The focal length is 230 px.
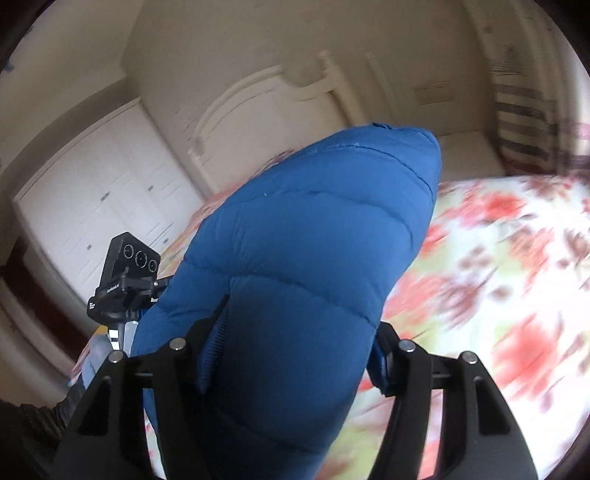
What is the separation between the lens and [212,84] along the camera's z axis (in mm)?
1212

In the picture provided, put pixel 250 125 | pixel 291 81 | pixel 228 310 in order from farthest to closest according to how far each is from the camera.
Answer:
pixel 250 125, pixel 291 81, pixel 228 310

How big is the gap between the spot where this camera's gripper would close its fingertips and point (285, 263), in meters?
0.04

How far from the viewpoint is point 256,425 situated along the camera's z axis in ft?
0.22

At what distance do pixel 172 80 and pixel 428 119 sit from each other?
187.5 cm

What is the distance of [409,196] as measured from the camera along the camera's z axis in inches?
4.56

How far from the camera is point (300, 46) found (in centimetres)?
80.9

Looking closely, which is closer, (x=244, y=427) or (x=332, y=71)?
(x=244, y=427)

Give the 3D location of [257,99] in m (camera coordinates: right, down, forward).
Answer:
(-0.218, -0.839, 1.134)

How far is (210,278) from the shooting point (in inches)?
4.71

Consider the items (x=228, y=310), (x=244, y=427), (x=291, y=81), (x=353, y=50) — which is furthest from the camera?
(x=291, y=81)

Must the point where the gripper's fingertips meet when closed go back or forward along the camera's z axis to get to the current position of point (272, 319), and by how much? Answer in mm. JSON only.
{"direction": "back", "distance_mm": 44}

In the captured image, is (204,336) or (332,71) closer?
(204,336)

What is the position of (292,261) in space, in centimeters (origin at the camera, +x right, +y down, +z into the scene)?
(-0.1, 0.8, 9.7)

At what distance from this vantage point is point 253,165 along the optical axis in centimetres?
154.1

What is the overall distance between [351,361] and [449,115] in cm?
108.8

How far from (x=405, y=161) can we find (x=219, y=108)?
1565 mm

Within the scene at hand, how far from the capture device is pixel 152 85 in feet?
4.80

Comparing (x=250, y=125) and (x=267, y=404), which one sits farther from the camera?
(x=250, y=125)

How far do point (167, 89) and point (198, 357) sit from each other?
2.21m

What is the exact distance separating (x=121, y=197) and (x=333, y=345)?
2387 millimetres

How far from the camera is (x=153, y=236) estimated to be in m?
1.96

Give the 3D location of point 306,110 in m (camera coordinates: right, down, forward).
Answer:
(0.065, -0.691, 1.046)

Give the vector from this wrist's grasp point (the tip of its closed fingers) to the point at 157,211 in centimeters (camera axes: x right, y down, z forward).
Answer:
(-137.7, -35.8, 185.5)

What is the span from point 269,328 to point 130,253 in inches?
9.77

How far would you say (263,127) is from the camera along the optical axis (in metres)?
1.26

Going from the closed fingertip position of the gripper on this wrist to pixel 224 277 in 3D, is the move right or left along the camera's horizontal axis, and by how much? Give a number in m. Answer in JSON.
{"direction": "left", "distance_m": 0.038}
